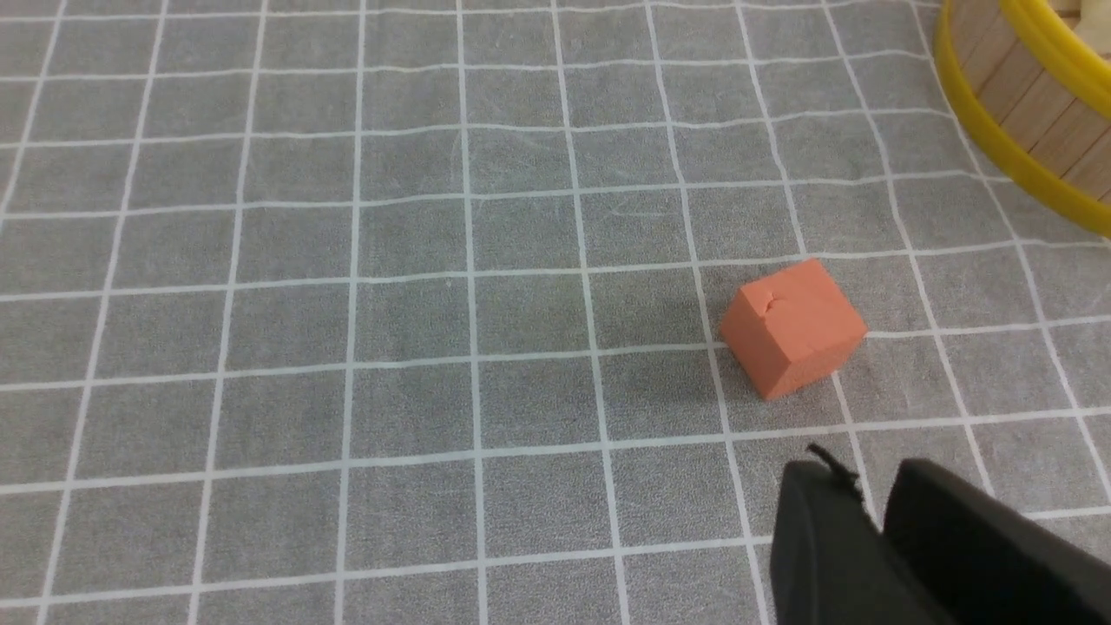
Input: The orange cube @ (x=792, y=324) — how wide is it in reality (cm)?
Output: 4.7 centimeters
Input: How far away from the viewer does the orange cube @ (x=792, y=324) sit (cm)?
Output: 28.6 centimeters
